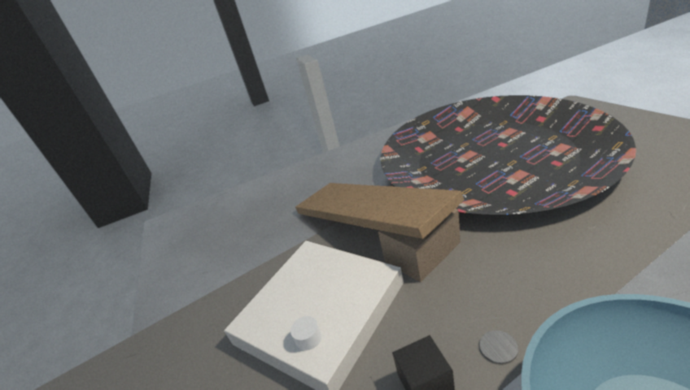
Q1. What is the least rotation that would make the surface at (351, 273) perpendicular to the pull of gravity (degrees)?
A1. 0

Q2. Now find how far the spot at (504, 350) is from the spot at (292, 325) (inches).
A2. 5.4

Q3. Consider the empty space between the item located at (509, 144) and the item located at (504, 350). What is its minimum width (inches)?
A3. 4.0

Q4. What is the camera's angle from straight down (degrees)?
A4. 57

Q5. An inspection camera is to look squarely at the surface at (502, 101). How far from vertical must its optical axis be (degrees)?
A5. 25

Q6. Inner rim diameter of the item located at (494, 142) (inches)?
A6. 9.6

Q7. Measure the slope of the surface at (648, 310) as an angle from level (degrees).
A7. 65

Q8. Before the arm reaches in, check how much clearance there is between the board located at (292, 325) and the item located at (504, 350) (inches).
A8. 2.7

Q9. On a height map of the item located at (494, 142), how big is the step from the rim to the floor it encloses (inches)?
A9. 0.7

